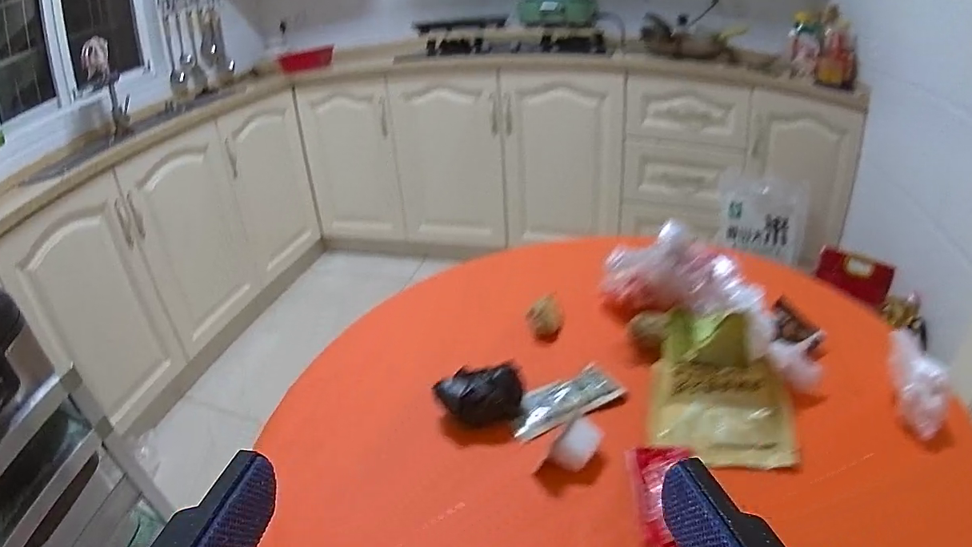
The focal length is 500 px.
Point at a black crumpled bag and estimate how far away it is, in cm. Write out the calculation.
Position in the image: (478, 391)
Opposite edges: (438, 402), (525, 391)
Apparent size = sqrt((525 - 438)^2 + (402 - 391)^2) = 88 px
Physical size: about 6.7 cm
Distance from the camera = focal length * physical size / apparent size = 500 * 6.7 / 88 = 38.1 cm
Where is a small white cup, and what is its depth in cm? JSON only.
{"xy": [577, 443], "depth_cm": 33.2}
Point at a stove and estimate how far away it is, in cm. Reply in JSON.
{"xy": [512, 38], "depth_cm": 159.1}
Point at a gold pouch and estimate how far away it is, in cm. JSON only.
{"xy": [718, 402], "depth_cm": 34.9}
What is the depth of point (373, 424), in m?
0.383
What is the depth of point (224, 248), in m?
1.554
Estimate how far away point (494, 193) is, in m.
1.769
